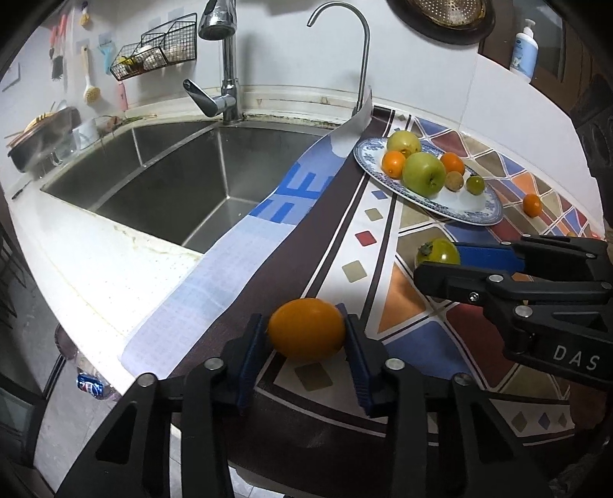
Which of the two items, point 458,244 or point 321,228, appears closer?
point 458,244

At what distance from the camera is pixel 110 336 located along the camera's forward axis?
0.11 metres

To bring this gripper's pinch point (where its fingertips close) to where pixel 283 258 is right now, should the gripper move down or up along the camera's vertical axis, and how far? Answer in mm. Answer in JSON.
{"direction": "up", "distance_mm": 36}

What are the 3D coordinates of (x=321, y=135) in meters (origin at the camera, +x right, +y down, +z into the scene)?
(0.033, -0.231, 0.391)

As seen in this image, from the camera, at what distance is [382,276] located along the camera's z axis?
15.6 cm

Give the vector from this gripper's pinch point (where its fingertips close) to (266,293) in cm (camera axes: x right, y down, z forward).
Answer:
(-2.3, -1.4, 1.3)

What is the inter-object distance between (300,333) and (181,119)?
66.1 cm

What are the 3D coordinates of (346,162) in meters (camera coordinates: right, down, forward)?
(0.055, -0.126, 0.282)

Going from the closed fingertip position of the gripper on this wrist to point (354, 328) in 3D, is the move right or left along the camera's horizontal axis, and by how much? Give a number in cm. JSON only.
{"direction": "right", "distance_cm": 2.4}

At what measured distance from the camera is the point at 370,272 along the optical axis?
0.518 feet

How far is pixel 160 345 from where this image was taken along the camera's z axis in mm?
105

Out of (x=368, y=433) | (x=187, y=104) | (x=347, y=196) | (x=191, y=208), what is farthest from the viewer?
(x=187, y=104)

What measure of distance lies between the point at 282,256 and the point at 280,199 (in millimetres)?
94

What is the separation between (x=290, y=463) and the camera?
0.08 meters

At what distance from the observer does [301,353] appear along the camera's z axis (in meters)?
0.10

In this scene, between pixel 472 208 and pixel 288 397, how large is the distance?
27.2 cm

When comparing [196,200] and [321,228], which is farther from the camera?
[196,200]

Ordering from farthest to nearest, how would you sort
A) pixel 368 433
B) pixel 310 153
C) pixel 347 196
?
1. pixel 310 153
2. pixel 347 196
3. pixel 368 433

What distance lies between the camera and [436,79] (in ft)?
1.04

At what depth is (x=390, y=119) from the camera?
40.2cm

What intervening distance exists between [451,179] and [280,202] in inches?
8.38

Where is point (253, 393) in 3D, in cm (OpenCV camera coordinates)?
(-2.4, 6.5, 10.0)

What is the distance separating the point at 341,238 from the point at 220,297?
9.9 centimetres

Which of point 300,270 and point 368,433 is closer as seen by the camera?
point 368,433

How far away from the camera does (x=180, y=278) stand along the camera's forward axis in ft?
0.49

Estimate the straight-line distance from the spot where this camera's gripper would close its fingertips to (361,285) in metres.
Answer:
0.05

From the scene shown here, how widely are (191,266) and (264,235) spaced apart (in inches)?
2.51
